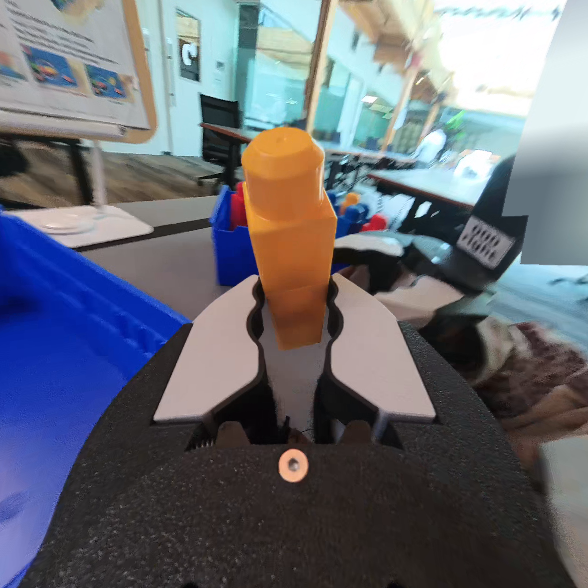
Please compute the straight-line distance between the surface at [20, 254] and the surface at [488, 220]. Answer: 42.5 cm
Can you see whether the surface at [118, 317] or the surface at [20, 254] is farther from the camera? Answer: the surface at [20, 254]
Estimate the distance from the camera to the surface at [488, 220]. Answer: 19.4 cm
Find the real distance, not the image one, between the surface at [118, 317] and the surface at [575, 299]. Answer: 414.1 cm
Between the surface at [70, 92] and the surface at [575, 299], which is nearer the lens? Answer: the surface at [70, 92]
